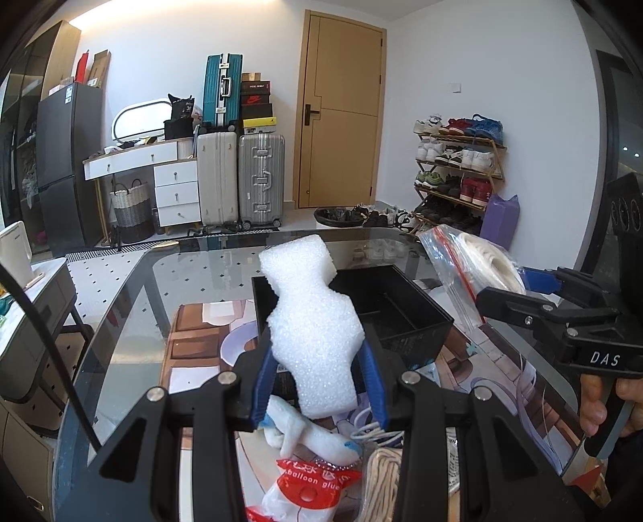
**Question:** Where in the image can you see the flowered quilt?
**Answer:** I can't answer that: there isn't a flowered quilt in the photo.

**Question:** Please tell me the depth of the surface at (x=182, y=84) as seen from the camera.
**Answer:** Depth: 142 cm.

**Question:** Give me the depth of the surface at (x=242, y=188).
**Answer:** Approximately 173 cm.

